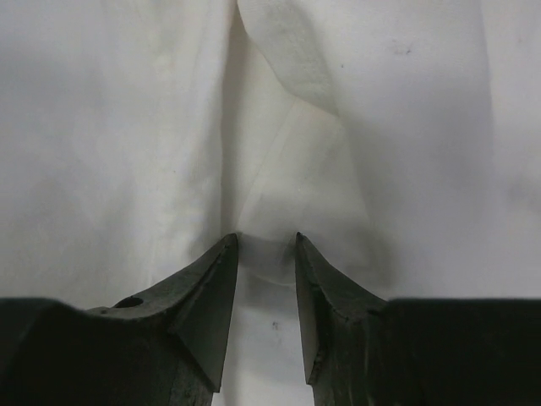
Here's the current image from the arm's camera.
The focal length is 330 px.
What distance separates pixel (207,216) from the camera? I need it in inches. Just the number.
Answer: 5.3
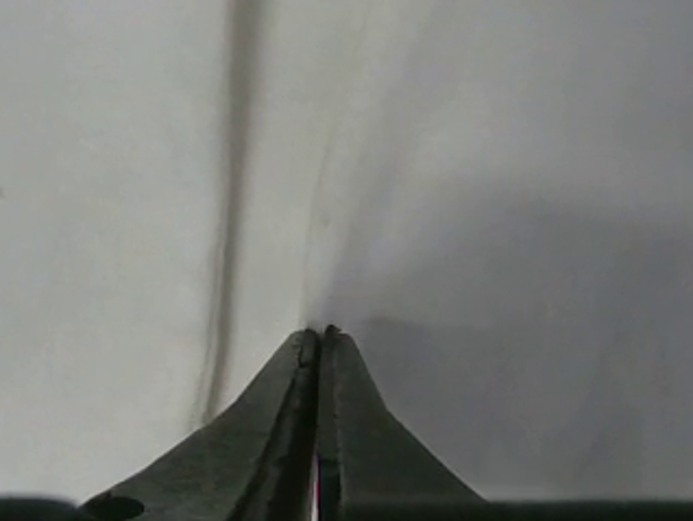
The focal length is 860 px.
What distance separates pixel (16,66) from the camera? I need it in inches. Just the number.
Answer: 5.5
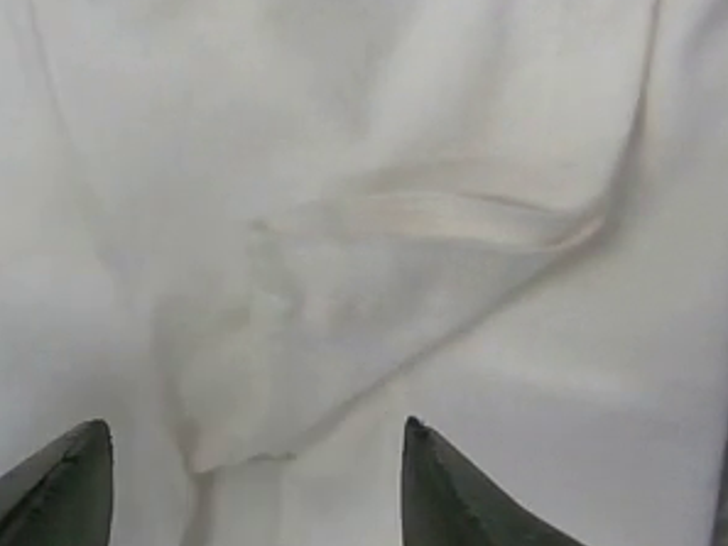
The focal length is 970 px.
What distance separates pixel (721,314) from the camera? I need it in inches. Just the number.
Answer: 8.0
